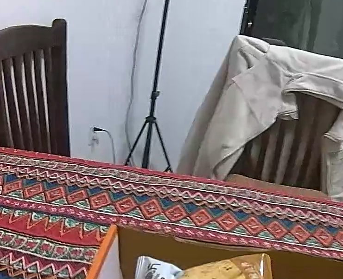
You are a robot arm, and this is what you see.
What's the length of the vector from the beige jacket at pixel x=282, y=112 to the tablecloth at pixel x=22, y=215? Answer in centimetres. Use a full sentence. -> The straight-line distance between the beige jacket at pixel x=282, y=112 and the tablecloth at pixel x=22, y=215 is 85.1 cm.
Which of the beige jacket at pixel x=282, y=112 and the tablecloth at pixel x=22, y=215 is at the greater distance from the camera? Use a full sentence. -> From the camera's viewpoint, the farther of the beige jacket at pixel x=282, y=112 and the tablecloth at pixel x=22, y=215 is the beige jacket.
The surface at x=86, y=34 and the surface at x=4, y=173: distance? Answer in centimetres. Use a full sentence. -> The surface at x=86, y=34 and the surface at x=4, y=173 sit about 81.4 cm from each other.
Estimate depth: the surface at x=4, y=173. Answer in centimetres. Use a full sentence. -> From the lens, the surface at x=4, y=173 is about 52.0 cm away.
